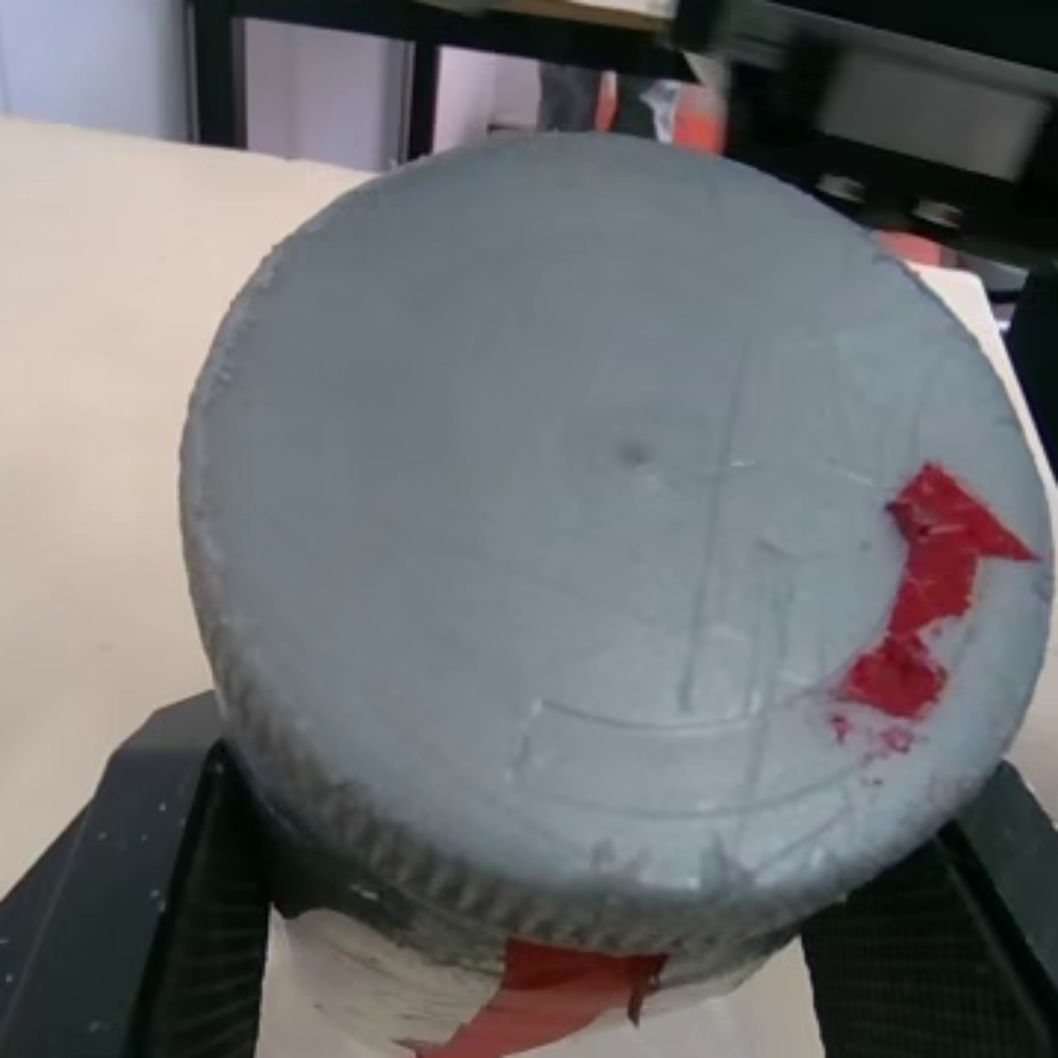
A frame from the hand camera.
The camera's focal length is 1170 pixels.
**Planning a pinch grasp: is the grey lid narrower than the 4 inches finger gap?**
yes

